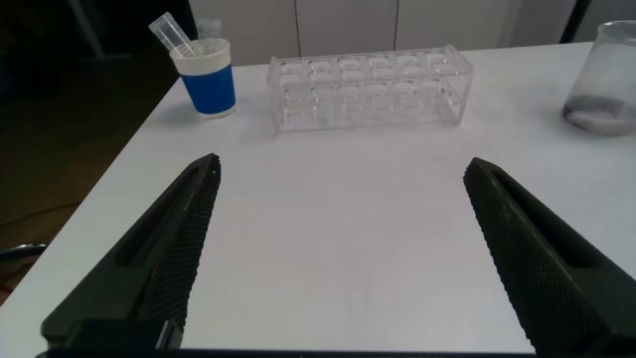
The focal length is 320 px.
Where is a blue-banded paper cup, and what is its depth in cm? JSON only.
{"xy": [204, 70], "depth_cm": 40.7}
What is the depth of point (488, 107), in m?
0.431
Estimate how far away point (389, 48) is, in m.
1.342
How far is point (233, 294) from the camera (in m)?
0.247
